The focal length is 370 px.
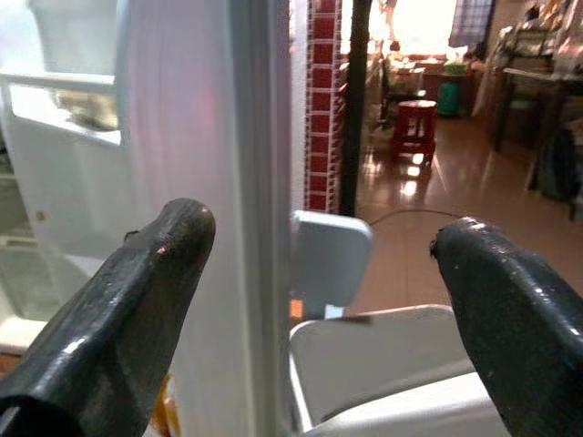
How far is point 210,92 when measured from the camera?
0.734 feet

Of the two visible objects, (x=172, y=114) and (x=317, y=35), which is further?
(x=317, y=35)

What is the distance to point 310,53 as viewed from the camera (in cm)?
80.9

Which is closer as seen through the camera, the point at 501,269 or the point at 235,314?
the point at 501,269

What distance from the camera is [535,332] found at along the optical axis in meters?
0.065

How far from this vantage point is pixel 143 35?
20.9 cm

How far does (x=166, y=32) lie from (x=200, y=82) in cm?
3.3

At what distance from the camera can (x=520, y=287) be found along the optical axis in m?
0.069

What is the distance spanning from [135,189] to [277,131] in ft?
0.338

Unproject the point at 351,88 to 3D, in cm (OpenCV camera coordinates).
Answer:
(15.6, -31.9, 93.6)

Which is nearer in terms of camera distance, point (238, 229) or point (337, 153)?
point (238, 229)

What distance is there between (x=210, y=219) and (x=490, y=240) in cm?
6.9

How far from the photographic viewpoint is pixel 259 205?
0.260 meters

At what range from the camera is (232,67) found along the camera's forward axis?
0.719 feet

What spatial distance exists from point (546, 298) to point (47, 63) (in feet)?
1.905

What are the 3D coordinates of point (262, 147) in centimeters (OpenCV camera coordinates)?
(-1.8, -4.4, 24.5)

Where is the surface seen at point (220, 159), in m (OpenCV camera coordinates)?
(-0.046, -0.035, 0.241)

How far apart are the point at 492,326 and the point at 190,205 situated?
0.076m

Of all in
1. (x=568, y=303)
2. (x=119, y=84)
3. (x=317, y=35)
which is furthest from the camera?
(x=317, y=35)

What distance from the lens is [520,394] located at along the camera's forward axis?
0.224ft

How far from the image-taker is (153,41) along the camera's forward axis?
21.1 cm

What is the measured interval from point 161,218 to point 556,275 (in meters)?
0.085

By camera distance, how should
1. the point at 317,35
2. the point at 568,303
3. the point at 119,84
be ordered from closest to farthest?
1. the point at 568,303
2. the point at 119,84
3. the point at 317,35
